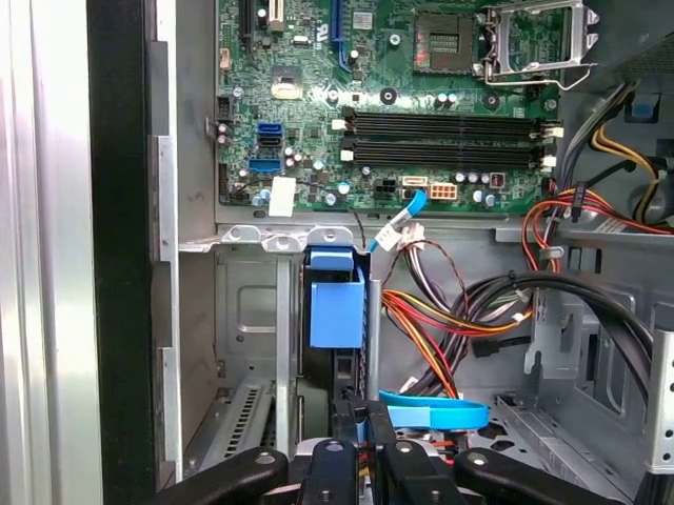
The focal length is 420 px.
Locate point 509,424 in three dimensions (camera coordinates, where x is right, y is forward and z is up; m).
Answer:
(0.124, 0.298, -0.120)

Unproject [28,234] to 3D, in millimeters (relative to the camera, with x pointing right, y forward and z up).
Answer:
(-232, 310, 18)

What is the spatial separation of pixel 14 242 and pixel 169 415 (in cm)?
24.7

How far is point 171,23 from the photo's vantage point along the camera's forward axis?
14.5cm

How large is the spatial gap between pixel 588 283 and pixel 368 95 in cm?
19.0

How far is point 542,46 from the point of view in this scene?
0.30m

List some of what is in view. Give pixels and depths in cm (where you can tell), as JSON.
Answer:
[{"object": "disk", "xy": [337, 310], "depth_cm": 16.6}, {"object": "grey drive cage", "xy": [242, 315], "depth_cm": 32.2}, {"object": "flat blue cable", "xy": [431, 411]}]

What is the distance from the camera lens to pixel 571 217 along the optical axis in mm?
297

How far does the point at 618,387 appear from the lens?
30.4 centimetres

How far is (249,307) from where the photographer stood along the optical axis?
322 mm

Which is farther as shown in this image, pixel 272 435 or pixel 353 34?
pixel 353 34

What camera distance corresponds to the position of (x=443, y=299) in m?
0.29

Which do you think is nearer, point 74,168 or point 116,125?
point 116,125

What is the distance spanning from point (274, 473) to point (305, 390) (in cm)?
7.5

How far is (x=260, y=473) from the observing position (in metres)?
0.10

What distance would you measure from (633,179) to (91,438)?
0.47 m

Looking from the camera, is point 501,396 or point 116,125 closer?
point 116,125

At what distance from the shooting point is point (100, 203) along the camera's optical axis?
0.467 ft
